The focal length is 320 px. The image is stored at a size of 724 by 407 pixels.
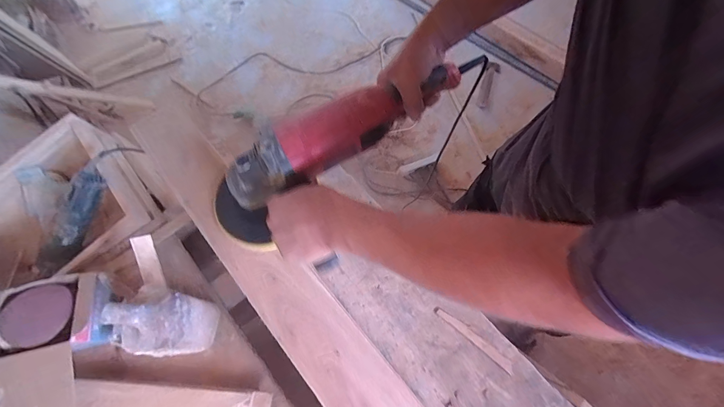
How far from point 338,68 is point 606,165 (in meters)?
1.75

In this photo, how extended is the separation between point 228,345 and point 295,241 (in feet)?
1.17

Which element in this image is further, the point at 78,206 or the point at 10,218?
the point at 10,218

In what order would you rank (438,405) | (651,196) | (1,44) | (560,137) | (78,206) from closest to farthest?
(651,196), (560,137), (438,405), (78,206), (1,44)

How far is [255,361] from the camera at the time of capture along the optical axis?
58.8 centimetres

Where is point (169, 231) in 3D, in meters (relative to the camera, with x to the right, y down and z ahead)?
(-0.414, 0.061, 0.690)

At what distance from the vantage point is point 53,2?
1823 millimetres

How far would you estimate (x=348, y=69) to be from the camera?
71.74 inches

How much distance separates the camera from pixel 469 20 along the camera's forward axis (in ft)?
1.42

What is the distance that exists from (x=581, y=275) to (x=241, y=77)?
194.4cm

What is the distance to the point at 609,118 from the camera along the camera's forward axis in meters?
0.26

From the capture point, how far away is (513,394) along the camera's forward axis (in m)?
0.56

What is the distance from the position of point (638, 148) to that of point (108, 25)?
2537 millimetres

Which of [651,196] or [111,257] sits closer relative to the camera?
[651,196]

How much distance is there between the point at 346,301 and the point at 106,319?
0.37m

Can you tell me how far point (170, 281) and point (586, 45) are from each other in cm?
75.0

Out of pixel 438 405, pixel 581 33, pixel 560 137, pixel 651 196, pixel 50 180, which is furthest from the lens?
pixel 50 180

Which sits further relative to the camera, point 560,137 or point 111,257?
point 111,257

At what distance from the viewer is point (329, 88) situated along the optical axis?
1.78 m

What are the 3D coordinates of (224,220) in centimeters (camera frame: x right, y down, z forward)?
(-30.5, 3.8, 71.3)

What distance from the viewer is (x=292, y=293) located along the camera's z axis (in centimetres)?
47.6

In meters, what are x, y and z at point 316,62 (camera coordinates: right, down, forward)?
(-0.263, -0.810, 1.843)

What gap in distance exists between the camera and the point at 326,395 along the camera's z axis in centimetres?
42.1
